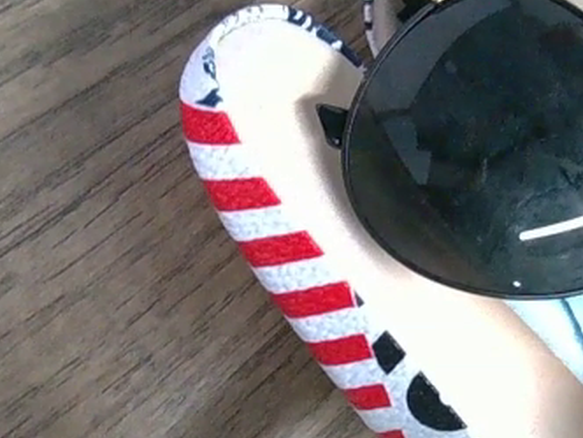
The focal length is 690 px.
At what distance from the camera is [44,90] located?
124 millimetres

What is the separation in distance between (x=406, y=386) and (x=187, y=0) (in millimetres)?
85

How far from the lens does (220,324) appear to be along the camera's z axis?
0.128 metres

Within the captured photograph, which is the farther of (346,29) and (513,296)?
(346,29)

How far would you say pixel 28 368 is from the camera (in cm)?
11.7

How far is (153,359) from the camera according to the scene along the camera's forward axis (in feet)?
0.405

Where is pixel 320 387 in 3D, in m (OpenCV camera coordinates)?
(0.006, 0.033, 0.132)

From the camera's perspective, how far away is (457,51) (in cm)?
11.6

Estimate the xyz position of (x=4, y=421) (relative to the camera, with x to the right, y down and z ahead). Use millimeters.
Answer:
(-47, 33, 115)

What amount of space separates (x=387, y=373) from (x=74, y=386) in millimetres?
59

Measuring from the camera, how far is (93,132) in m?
0.126

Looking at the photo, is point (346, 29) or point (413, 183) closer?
point (413, 183)

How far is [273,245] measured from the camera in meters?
0.086

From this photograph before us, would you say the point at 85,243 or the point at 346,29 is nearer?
the point at 85,243

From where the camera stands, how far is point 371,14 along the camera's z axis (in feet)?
0.423

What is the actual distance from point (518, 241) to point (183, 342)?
6.3 cm

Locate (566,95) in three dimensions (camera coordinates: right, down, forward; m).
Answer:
(0.047, -0.021, 0.115)

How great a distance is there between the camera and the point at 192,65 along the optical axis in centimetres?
9.0

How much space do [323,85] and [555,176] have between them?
0.044 m

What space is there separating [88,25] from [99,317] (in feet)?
0.169
